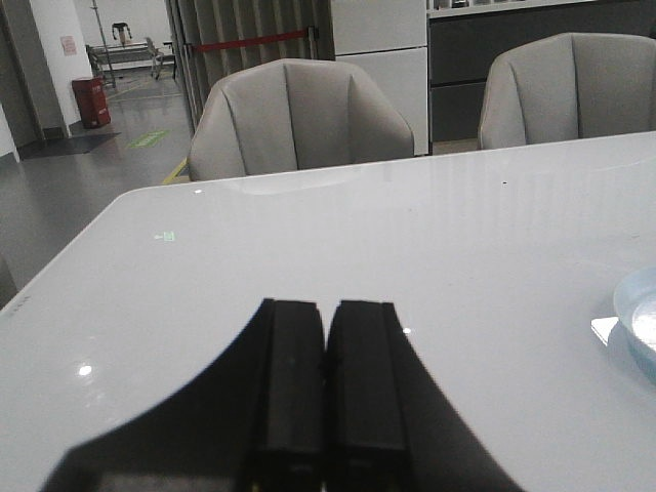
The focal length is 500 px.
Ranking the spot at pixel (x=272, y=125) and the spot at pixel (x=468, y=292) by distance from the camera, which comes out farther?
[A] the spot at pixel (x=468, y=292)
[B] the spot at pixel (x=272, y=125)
B
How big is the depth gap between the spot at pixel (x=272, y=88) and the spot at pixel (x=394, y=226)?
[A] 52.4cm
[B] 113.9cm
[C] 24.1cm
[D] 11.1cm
A
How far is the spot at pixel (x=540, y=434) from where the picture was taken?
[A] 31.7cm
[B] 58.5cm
A
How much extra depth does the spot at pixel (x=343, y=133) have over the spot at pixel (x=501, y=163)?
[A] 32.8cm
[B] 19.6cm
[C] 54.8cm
A
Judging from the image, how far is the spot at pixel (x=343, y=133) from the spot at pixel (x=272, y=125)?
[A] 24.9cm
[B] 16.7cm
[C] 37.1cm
B
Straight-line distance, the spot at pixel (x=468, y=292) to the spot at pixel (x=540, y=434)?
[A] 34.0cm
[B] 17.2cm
B
